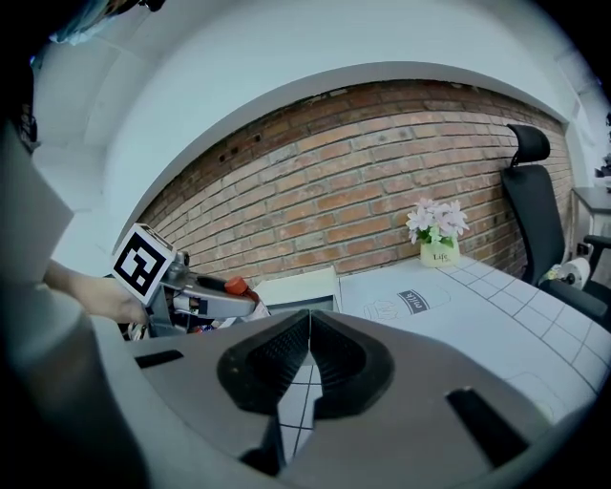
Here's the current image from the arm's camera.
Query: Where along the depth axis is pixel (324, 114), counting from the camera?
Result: 43.8 cm
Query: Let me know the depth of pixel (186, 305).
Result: 13.8 cm
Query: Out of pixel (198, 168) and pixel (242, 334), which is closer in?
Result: pixel (242, 334)
